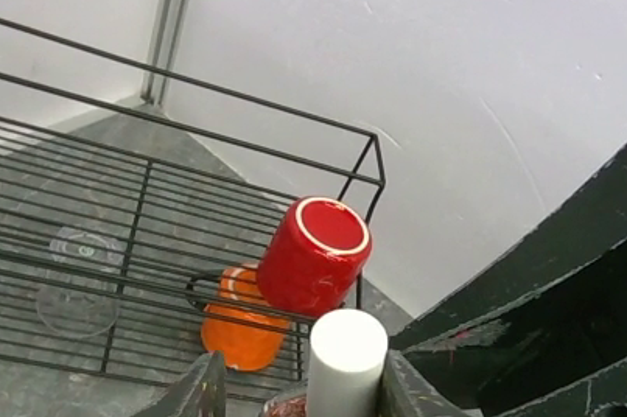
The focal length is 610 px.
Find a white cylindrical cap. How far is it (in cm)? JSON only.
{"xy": [349, 341], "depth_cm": 12.0}
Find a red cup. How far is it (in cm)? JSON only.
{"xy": [318, 252], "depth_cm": 51.8}
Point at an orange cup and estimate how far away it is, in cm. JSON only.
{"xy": [248, 346], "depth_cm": 63.8}
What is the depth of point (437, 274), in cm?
85.4
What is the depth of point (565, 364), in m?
0.170
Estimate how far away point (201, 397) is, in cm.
11.8
